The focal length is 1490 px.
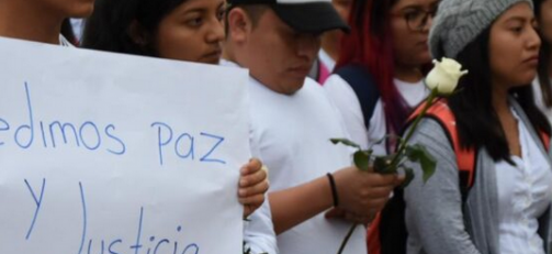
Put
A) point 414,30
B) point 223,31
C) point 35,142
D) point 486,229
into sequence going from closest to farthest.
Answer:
point 35,142 < point 223,31 < point 486,229 < point 414,30

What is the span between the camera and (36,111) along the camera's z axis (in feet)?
8.90

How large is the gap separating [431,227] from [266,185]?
148 centimetres

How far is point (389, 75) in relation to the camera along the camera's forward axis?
526 cm

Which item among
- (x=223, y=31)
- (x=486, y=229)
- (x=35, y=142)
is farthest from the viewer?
(x=486, y=229)

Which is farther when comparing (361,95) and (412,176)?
(361,95)

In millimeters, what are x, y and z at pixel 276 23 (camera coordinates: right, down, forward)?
(0, -284, 4109)

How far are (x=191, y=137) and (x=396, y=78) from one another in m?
2.57

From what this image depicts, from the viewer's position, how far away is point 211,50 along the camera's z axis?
3558 mm

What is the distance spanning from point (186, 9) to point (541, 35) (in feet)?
7.27

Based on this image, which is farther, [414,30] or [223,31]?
[414,30]

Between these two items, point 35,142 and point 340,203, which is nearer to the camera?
point 35,142

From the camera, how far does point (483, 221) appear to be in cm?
449

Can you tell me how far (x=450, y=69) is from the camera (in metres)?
3.96

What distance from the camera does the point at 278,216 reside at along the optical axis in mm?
3863

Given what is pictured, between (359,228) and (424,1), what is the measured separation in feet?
5.01

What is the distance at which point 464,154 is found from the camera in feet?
14.8

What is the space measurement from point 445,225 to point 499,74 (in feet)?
1.94

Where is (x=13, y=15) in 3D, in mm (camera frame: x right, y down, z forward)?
(-522, -221, 2957)

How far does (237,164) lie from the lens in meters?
3.02

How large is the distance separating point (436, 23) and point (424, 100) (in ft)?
1.00

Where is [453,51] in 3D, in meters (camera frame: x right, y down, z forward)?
(0.57, -0.24, 4.76)

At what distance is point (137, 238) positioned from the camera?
9.24 feet
